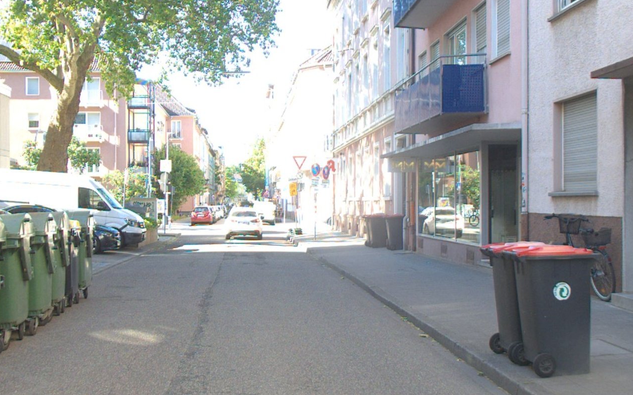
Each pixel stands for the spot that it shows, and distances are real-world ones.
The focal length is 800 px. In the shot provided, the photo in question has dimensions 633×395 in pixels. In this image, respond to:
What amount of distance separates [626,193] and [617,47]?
1.95 meters

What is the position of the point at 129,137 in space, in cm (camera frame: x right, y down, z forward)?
(-1598, -491, 6789)

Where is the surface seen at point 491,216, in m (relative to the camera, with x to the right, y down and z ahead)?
(3.76, 0.39, 17.58)

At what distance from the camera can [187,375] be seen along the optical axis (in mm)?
7304

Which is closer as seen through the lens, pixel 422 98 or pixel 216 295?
pixel 216 295

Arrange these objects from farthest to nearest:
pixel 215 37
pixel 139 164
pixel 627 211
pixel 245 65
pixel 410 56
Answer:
pixel 139 164 > pixel 245 65 > pixel 215 37 > pixel 410 56 > pixel 627 211

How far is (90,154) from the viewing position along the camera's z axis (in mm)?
58193

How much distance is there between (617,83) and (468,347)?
188 inches

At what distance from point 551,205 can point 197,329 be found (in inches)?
261

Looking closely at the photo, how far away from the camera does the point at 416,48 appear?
2394 centimetres

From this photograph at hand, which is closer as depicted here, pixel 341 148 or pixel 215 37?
pixel 215 37

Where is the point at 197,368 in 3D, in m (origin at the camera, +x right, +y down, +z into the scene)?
(-1.14, 1.56, 7.62)

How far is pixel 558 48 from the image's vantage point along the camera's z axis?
1337cm

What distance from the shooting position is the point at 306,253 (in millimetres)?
27775

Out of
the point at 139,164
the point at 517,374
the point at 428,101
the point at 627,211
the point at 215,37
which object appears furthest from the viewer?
the point at 139,164

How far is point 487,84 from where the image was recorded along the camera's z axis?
17.0m

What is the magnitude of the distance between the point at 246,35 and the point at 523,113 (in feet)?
70.8

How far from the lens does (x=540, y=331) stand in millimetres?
7198

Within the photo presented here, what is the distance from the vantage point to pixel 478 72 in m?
17.0

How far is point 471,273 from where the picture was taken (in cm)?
1629

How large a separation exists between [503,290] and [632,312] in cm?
325

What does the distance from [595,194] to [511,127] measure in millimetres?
3085

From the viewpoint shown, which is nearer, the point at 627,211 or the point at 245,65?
the point at 627,211
